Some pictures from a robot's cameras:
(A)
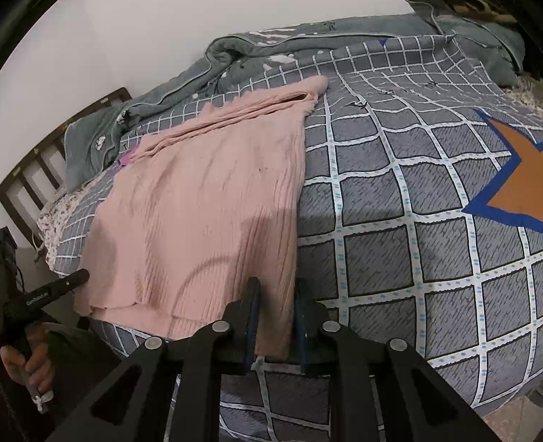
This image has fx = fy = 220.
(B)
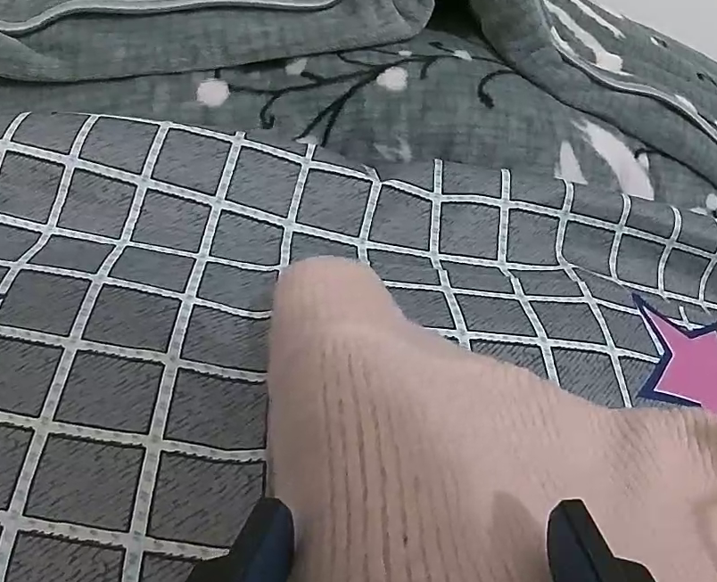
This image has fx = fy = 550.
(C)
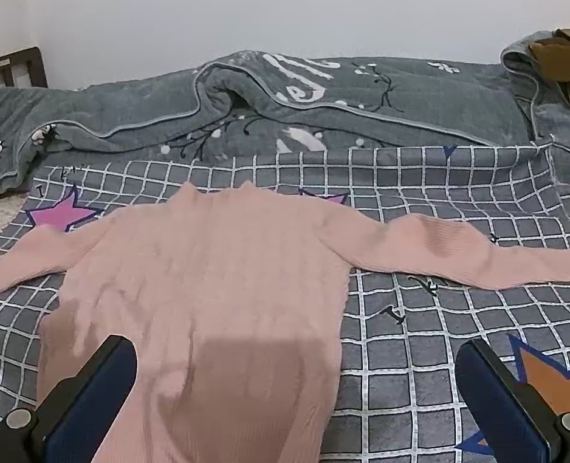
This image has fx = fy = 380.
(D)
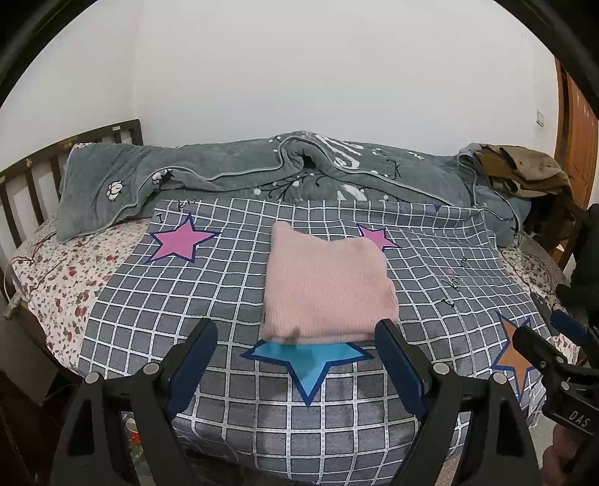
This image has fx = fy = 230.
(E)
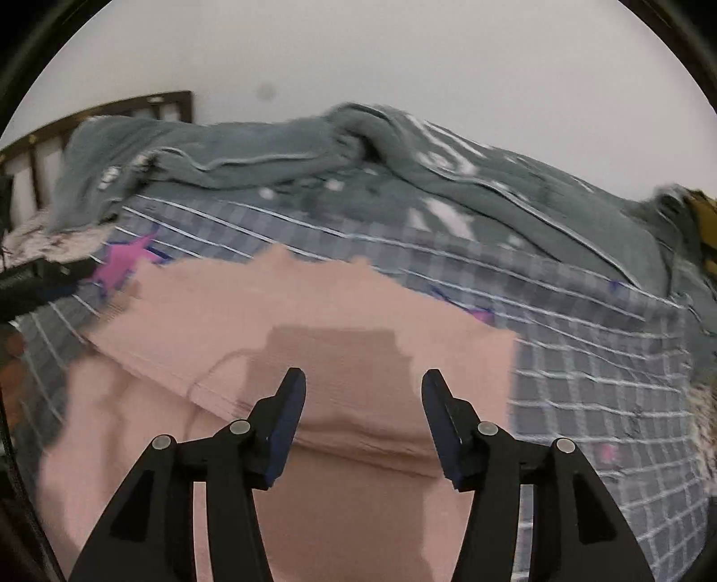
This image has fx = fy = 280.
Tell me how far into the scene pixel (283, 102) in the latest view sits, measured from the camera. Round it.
Depth: 68 centimetres.
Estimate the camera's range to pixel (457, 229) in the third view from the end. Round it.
I'd say 44 centimetres.
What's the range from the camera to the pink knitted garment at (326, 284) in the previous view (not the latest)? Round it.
About 33 centimetres.
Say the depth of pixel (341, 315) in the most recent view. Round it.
Roughly 26 centimetres.
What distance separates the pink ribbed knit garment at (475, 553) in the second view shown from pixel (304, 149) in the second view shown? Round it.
Just about 25 centimetres.
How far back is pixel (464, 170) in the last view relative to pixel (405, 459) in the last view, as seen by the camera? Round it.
Roughly 23 centimetres.
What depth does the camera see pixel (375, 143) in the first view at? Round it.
It's about 14 centimetres away.
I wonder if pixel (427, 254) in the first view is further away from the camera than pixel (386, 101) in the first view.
Nope
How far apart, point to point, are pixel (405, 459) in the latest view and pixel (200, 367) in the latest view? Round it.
Roughly 15 centimetres in a straight line.
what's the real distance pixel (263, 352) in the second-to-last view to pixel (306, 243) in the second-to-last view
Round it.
Best guess: 22 centimetres.
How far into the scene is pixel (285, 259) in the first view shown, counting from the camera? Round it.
Approximately 11 centimetres.
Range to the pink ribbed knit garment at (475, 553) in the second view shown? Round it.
Looks like 11 centimetres.
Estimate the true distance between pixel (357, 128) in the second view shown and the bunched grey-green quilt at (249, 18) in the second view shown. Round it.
I get 10 centimetres.
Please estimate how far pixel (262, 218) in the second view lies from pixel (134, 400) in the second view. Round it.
Roughly 14 centimetres.
